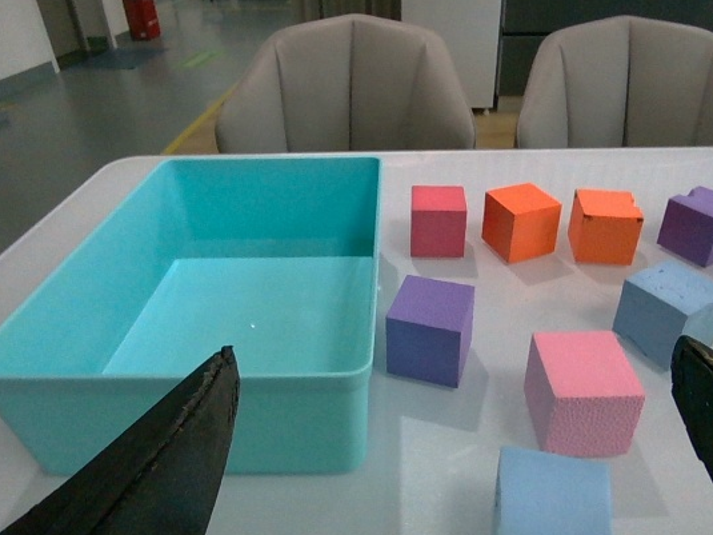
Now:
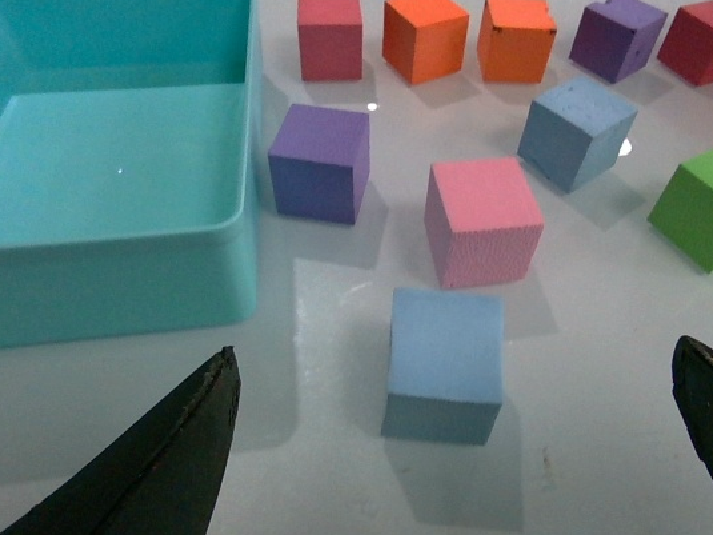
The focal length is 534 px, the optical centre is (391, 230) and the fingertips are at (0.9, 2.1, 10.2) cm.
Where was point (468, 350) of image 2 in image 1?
[577, 516]
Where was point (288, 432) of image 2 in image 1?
out of view
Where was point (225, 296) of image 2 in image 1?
[341, 444]
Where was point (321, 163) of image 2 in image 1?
[433, 327]
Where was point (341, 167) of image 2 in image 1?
[450, 332]
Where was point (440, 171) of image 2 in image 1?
[541, 340]
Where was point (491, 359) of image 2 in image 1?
[600, 529]
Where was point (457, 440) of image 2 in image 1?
out of view
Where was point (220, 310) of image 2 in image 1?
[333, 457]
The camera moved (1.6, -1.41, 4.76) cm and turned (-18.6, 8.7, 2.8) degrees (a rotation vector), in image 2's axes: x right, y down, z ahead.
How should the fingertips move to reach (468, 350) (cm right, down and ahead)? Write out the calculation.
Match in image 1: (577, 516)
Lens distortion: small
Without the rotation = (577, 516) rotated by (18.6, -8.7, -2.8) degrees = (483, 307)
Parallax in y = 307 - 350 = -43 px
Pixels from centre = 307 - 230 = 77 px
Depth = (focal length * move down - pixels from centre * move ahead) / parallax = (534 * (-1.41) - 77 * 4.76) / (-43) = (-752.94 - 366.52) / (-43) = -1119.46 / (-43) = 26.0 cm
Right of the camera = (x - centre x) * depth / focal length = (468 - 391) * 26.0 / 534 = 3.7 cm
Down from the camera = (y - centre y) * depth / focal length = (350 - 230) * 26.0 / 534 = 5.8 cm
From the fingertips = (right, down, depth) - fingertips = (3.7, 5.8, 26.0) - (0.9, 2.1, 10.2) = (2.8, 3.7, 15.8) cm
Between the fingers? no
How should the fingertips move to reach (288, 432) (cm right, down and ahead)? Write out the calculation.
Match in image 1: out of view, so can't triangulate
Depth by eye ≈ 29.3 cm
Right of the camera = (x - centre x) * depth / focal length = (288 - 391) * 29.3 / 534 = -5.7 cm
Down from the camera = (y - centre y) * depth / focal length = (432 - 230) * 29.3 / 534 = 11.1 cm
From the fingertips = (right, down, depth) - fingertips = (-5.7, 11.1, 29.3) - (0.9, 2.1, 10.2) = (-6.6, 9.0, 19.1) cm
Between the fingers? no
